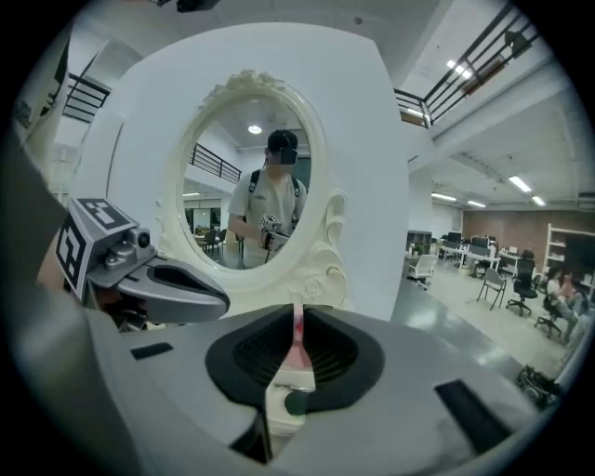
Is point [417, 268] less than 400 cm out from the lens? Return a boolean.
true
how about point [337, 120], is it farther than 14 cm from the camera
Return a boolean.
true
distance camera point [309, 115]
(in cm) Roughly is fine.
It's roughly 29 cm from the lens.
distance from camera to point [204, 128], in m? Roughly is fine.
The depth is 0.38 m.
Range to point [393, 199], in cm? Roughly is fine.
It's roughly 33 cm from the lens.
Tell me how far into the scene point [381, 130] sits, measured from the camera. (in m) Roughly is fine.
Somewhere near 0.31 m.
